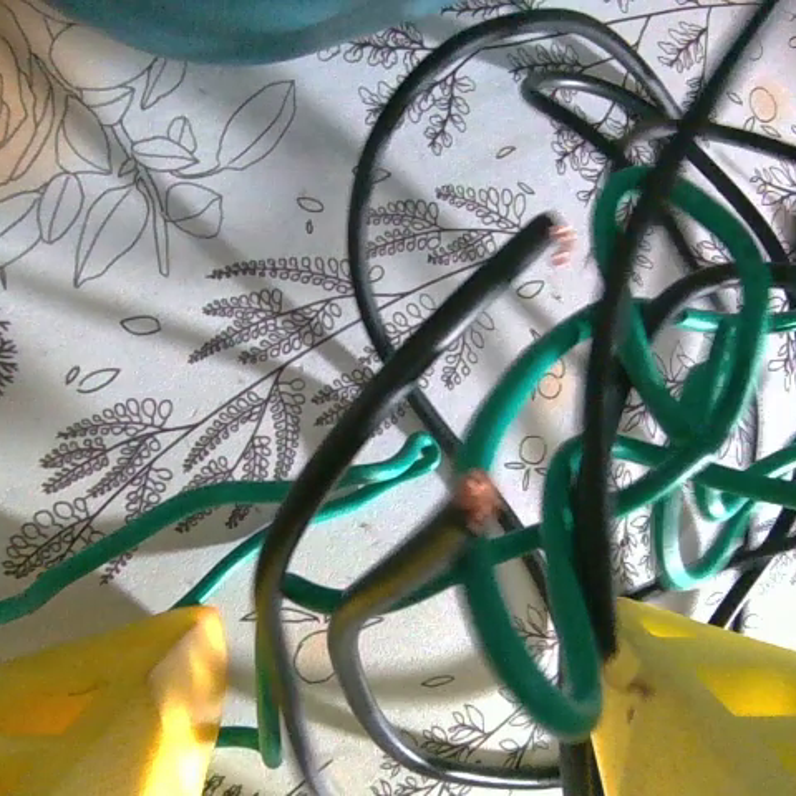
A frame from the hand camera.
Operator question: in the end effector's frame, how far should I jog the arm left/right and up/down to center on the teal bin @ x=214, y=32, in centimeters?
left by 2.7 cm; up by 7.9 cm

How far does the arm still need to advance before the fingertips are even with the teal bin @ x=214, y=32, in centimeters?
4.0 cm

